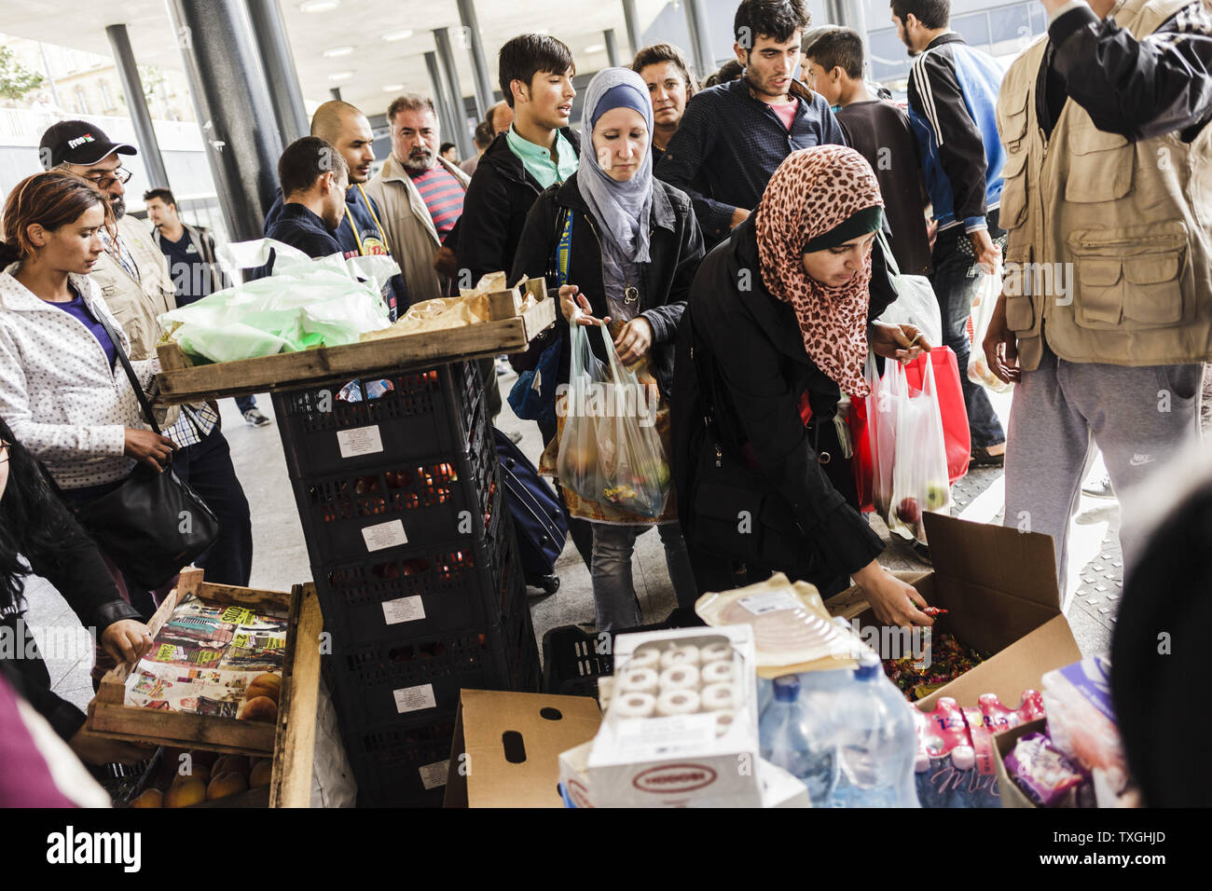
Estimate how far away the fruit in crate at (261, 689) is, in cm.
206.4
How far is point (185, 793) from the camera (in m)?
2.092
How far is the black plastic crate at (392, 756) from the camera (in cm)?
206.1
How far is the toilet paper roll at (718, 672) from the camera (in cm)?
115.2
